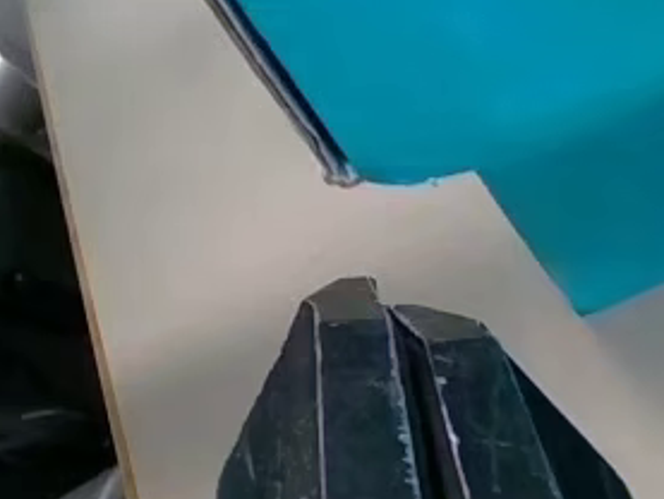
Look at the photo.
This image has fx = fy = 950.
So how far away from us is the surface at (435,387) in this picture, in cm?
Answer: 8.0
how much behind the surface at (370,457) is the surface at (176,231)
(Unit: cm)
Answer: 10.5
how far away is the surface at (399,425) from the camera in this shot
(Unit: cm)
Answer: 7.2
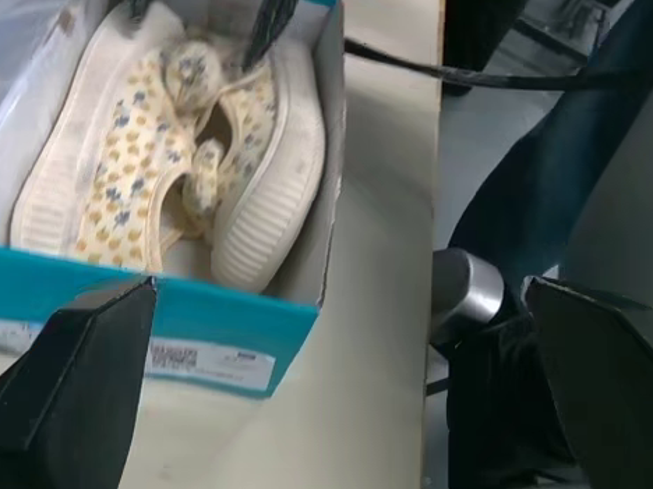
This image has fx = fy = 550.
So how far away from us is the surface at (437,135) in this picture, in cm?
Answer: 40.0
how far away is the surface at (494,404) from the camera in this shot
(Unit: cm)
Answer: 36.5
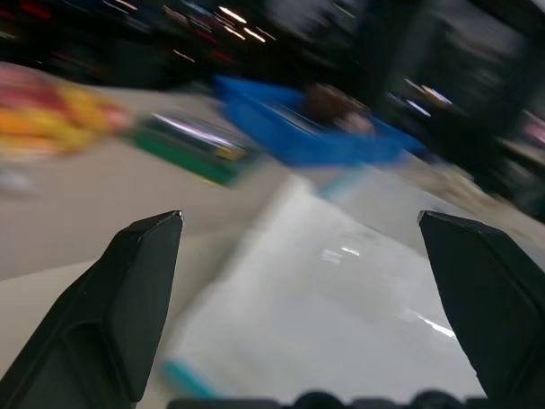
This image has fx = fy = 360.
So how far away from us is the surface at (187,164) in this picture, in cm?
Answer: 36.5
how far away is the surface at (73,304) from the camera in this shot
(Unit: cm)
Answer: 6.1
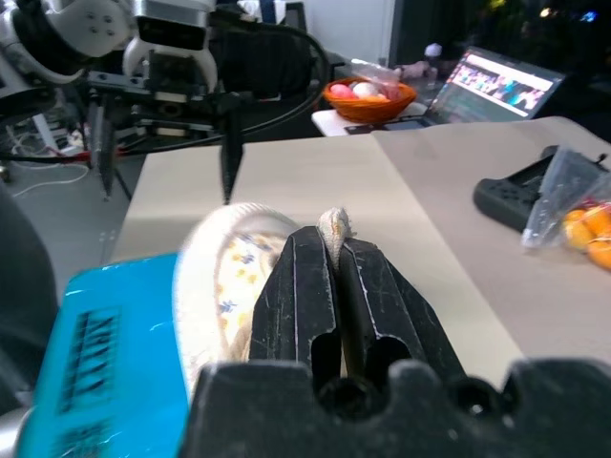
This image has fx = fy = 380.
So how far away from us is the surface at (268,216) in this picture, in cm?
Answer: 14.5
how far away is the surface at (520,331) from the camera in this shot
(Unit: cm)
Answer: 31.7
